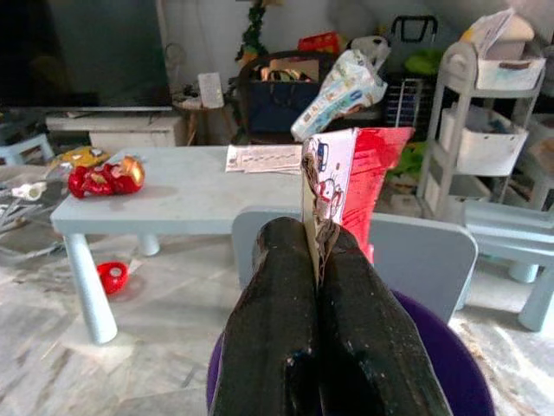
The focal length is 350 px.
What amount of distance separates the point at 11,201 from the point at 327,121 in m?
1.309

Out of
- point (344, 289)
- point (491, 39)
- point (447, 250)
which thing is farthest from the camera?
point (491, 39)

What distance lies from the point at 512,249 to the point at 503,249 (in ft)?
0.081

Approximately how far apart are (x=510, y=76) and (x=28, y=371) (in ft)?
5.815

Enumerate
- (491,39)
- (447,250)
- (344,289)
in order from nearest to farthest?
(344,289)
(447,250)
(491,39)

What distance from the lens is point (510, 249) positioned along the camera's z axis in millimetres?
1067

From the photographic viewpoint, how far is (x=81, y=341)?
43.71 inches

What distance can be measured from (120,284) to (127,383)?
39.2 centimetres

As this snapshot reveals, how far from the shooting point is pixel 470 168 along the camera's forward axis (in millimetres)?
1327

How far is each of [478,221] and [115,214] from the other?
3.726 ft

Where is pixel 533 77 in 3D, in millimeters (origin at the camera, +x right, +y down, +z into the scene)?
(855, -439, 1173)

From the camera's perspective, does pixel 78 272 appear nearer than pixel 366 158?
No

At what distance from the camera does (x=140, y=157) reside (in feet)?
4.006

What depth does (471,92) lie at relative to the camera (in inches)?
48.46

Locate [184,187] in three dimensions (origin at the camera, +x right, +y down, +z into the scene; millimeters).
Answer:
(-276, -60, 1024)

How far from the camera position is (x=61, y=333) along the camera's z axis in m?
1.135

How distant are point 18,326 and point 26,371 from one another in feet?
0.661

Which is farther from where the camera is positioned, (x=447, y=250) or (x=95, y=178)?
(x=95, y=178)

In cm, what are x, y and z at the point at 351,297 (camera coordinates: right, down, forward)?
(1.3, 1.6, 6.4)

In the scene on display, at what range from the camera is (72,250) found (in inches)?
37.12

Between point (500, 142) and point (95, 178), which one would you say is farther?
point (500, 142)

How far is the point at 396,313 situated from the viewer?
0.063 m

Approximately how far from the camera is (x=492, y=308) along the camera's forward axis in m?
1.227
